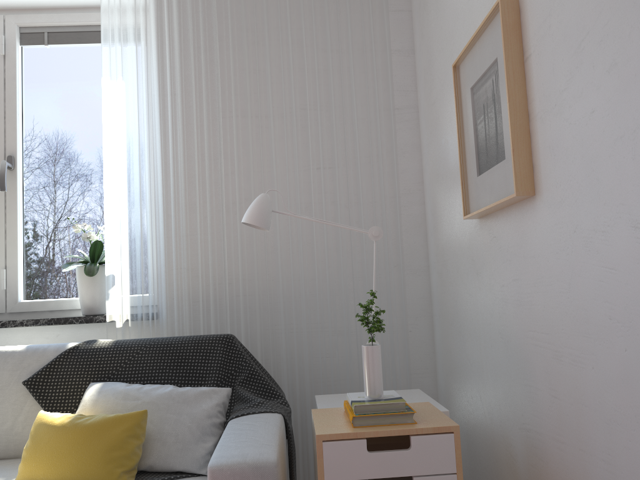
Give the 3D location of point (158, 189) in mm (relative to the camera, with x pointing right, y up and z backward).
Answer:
(-694, 258, -2380)

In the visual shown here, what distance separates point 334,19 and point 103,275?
1.54m

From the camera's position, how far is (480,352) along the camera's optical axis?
186cm

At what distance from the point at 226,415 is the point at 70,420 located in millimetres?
525

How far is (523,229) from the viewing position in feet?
4.83

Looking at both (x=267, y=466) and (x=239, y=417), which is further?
(x=239, y=417)

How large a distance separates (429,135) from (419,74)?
32cm

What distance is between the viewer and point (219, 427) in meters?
1.78

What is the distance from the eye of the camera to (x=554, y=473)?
136 cm

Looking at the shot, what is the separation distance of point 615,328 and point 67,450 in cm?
145

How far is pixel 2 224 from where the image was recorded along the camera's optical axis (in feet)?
8.60

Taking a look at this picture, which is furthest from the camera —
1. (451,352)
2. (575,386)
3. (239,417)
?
(451,352)

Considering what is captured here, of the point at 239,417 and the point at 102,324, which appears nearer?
the point at 239,417

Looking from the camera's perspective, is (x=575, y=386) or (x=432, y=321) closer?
(x=575, y=386)

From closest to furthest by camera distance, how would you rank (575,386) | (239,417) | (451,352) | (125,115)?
(575,386) < (239,417) < (451,352) < (125,115)

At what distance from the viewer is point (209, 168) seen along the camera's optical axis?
2.42 metres

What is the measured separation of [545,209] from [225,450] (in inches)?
38.7

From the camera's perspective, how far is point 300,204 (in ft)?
7.94

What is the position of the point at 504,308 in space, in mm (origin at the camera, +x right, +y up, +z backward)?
(543, -173, -1634)

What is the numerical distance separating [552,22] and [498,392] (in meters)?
1.06

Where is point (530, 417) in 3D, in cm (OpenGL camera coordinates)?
(56, -45, -148)

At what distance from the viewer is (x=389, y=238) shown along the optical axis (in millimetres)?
2423

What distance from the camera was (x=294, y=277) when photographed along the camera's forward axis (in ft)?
7.84
